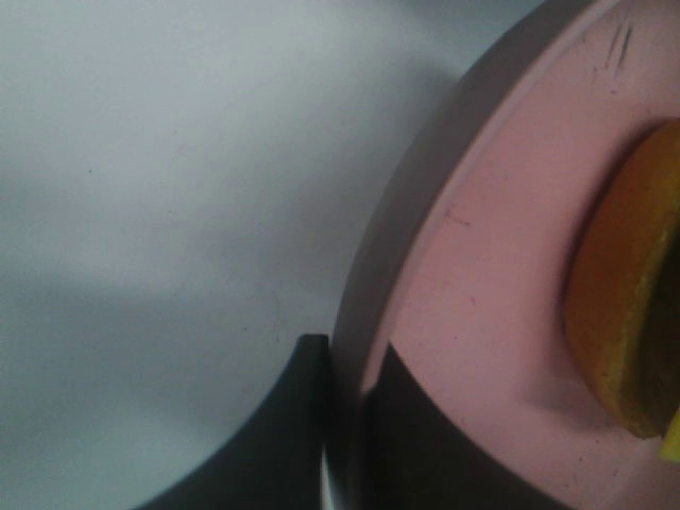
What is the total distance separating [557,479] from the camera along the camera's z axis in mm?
146

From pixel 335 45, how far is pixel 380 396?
0.17 meters

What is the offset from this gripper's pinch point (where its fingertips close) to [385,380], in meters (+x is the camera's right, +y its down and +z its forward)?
(0.008, -0.006, -0.027)

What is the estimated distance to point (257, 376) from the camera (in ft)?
0.82

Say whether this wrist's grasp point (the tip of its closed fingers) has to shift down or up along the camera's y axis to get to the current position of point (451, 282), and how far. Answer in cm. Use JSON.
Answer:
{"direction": "up", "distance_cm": 2.1}

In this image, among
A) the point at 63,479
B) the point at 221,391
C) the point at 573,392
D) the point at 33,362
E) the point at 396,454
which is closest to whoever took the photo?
the point at 396,454

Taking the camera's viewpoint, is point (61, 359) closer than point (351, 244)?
Yes

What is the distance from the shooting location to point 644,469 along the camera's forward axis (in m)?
0.16

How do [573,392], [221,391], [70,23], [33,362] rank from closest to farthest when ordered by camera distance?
[573,392] < [70,23] < [33,362] < [221,391]

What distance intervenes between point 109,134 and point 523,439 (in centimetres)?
15.7

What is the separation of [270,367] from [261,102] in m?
0.12

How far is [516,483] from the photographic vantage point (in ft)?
0.21

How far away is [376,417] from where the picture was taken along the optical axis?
0.08 m

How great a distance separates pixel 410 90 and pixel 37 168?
0.16 metres

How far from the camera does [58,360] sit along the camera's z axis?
19.4 cm

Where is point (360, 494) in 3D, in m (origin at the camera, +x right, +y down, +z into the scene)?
(0.004, 0.043, 0.090)

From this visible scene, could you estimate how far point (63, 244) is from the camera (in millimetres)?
182

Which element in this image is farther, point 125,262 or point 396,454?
point 125,262

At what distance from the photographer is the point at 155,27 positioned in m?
0.18

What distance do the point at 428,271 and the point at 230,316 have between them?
141 mm

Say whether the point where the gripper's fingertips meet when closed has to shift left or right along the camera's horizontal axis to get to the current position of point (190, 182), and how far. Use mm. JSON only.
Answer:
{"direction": "left", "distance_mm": 57}

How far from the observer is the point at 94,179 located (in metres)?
0.18

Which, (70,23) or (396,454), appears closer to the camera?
(396,454)

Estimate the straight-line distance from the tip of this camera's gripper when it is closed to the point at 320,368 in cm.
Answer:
2.3

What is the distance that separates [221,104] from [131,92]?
1.27 inches

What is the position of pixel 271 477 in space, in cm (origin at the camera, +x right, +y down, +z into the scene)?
(-0.8, 3.0, 6.6)

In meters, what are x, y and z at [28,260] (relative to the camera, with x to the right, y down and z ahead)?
(-0.103, 0.008, 0.177)
